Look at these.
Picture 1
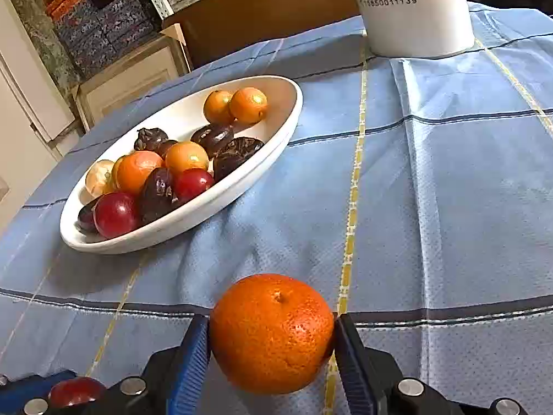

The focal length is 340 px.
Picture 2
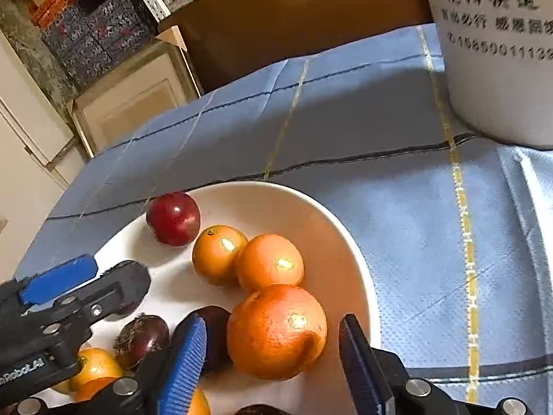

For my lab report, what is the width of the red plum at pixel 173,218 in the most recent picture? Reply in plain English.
Roughly 3.7 centimetres.
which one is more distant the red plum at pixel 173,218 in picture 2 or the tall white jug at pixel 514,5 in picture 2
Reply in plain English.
I'd go with the red plum.
